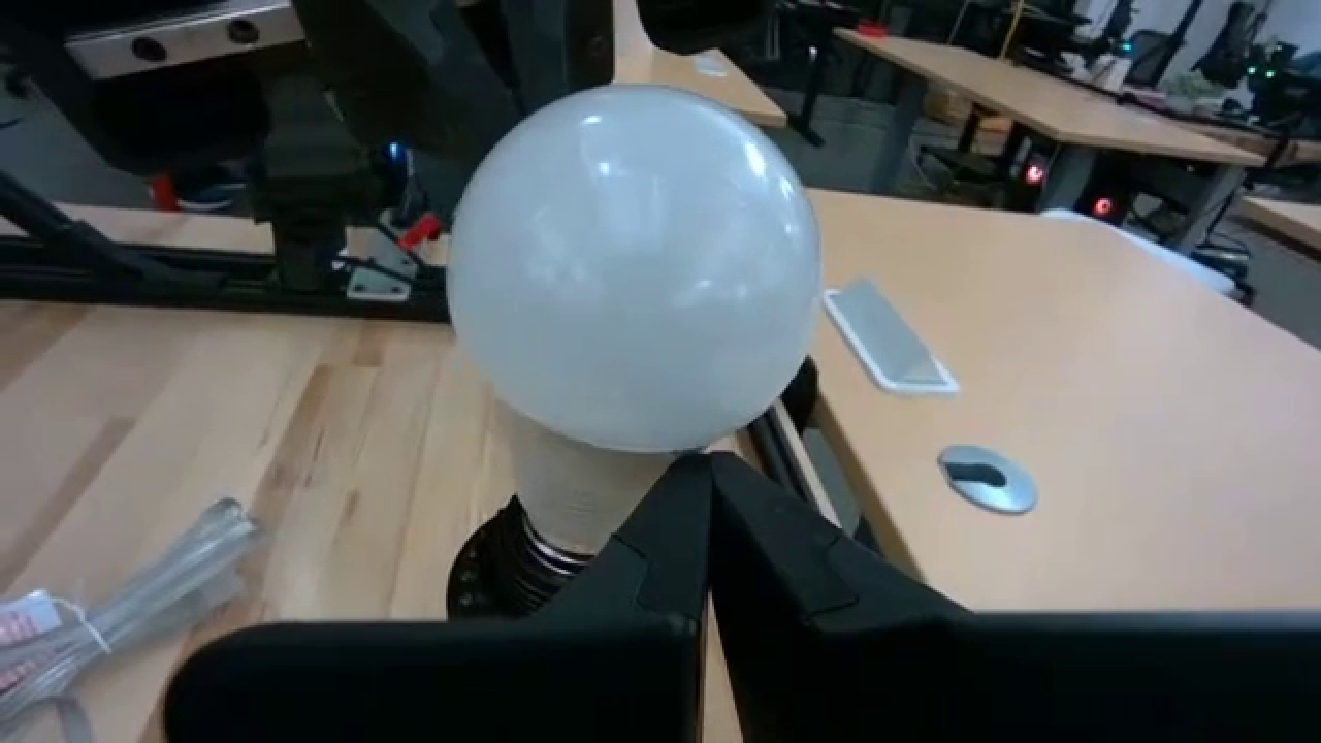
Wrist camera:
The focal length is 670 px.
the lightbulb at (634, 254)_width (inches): 2.2
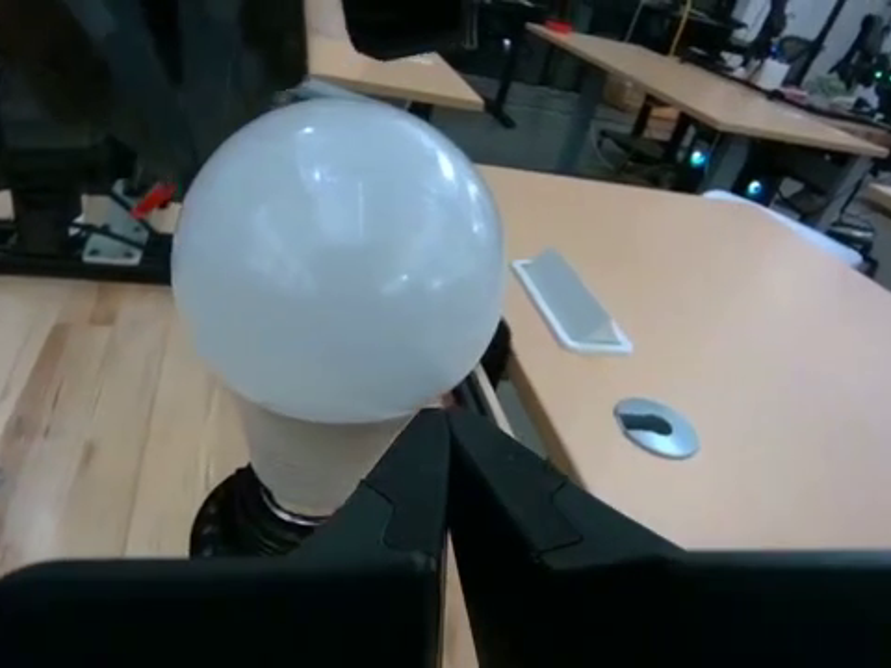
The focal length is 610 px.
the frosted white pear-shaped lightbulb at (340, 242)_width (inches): 2.1
